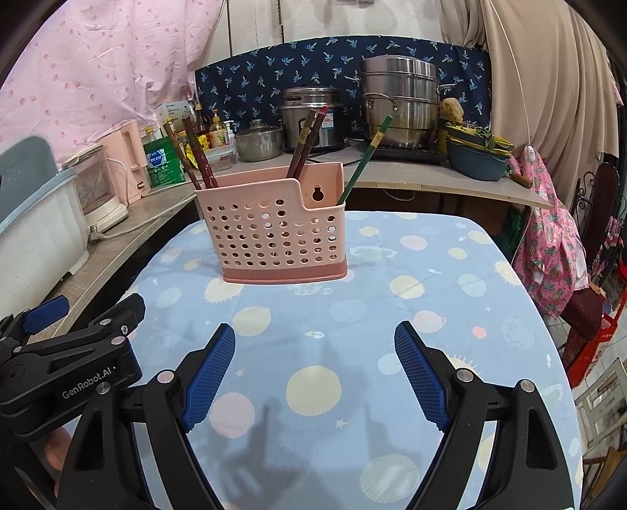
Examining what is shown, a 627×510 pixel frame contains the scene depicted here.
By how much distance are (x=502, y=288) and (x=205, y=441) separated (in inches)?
16.46

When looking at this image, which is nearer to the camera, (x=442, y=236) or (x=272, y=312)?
(x=272, y=312)

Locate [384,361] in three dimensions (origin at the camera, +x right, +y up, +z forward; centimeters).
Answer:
(7.1, -9.9, 22.7)

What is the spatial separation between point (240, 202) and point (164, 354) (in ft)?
0.695

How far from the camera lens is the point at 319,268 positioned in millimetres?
329

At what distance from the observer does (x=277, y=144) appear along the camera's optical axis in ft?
2.706

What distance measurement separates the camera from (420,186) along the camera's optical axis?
54.6 cm

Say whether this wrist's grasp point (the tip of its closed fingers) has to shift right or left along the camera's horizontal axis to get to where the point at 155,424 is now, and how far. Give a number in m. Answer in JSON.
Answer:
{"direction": "left", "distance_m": 0.048}

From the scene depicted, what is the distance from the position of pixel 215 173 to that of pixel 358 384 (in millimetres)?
793

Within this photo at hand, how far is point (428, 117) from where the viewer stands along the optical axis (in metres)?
0.622

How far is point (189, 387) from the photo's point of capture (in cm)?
6.8

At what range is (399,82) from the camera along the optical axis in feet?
1.803

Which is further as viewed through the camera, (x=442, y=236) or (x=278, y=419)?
(x=442, y=236)

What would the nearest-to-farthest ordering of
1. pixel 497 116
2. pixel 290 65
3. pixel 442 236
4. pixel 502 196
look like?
pixel 442 236, pixel 502 196, pixel 497 116, pixel 290 65

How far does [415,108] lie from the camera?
59.4cm

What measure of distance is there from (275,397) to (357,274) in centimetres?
20.0

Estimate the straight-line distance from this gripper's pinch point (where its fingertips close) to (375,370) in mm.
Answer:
128

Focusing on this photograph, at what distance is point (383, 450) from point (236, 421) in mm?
136

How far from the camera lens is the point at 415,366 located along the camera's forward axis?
0.086 m

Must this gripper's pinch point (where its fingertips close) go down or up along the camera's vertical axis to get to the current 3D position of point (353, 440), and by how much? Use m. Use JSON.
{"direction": "down", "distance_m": 0.114}

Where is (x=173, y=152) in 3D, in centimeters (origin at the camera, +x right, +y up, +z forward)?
(-46.2, 36.2, 63.7)

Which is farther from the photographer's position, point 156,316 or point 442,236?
point 442,236

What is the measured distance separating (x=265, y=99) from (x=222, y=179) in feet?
3.078

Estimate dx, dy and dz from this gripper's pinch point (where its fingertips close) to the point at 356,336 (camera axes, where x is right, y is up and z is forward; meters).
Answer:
(0.044, -0.043, 0.127)

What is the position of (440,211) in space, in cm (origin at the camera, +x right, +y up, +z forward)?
(40.0, 16.6, 69.0)

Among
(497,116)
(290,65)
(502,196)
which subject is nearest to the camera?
(502,196)

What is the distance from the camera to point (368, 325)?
26.6 centimetres
